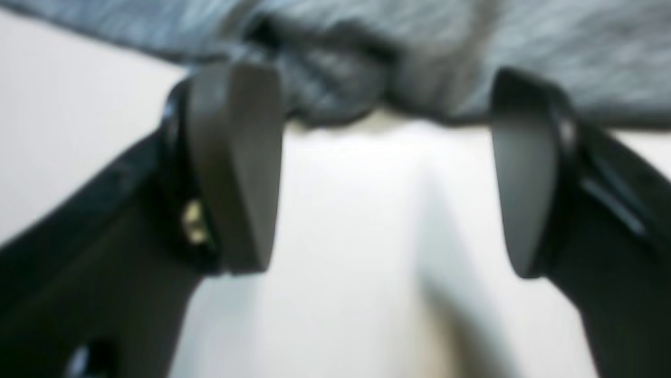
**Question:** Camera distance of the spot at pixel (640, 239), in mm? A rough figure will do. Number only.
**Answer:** 66

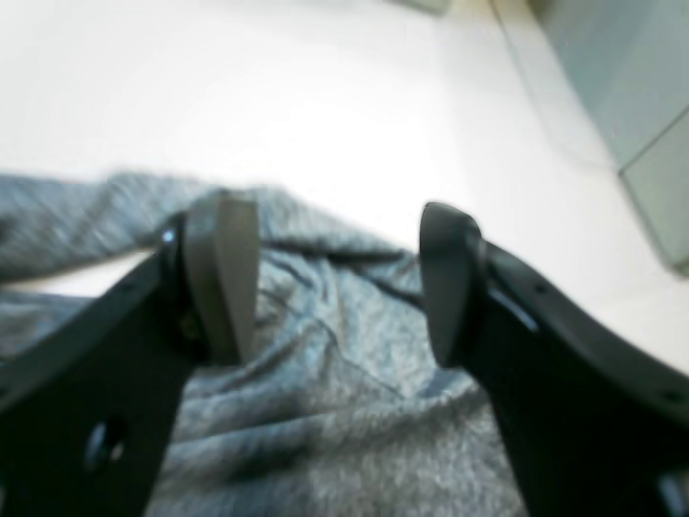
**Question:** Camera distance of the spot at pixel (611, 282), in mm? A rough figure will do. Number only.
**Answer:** 266

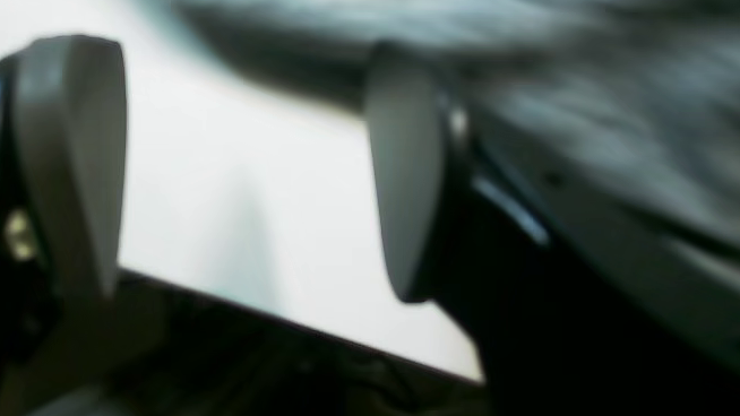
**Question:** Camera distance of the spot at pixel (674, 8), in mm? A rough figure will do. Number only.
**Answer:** 166

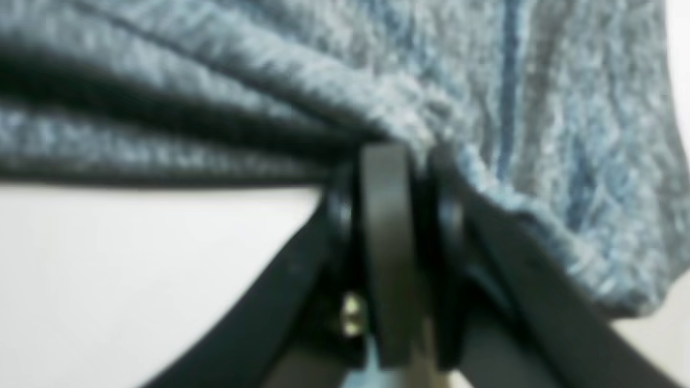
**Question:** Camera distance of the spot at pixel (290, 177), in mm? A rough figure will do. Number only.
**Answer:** 118

